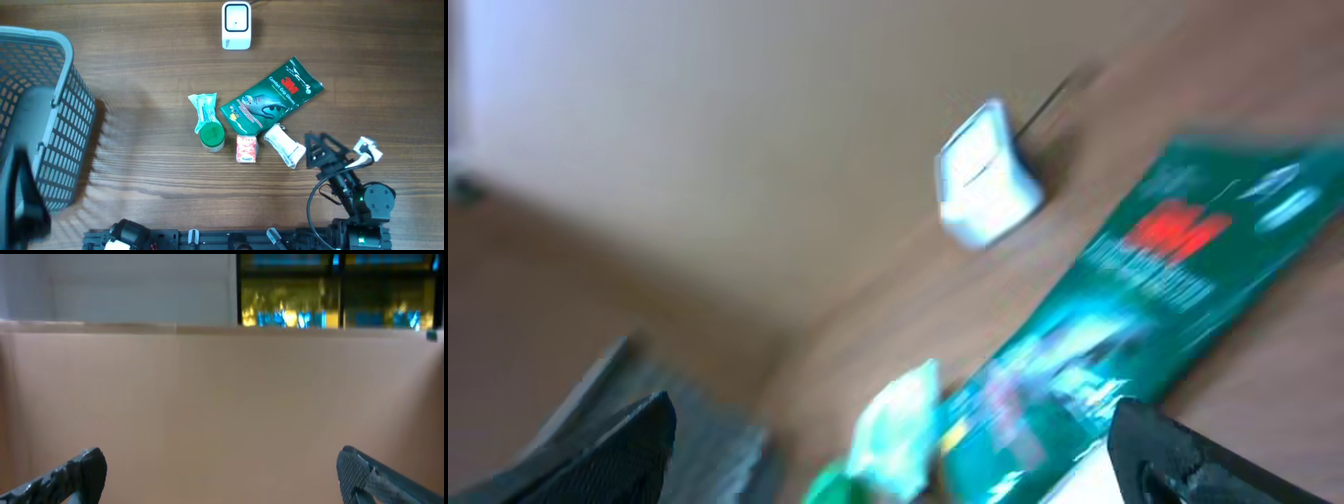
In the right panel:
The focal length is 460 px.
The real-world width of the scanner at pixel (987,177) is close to 10 centimetres.
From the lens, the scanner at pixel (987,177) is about 47 centimetres away.
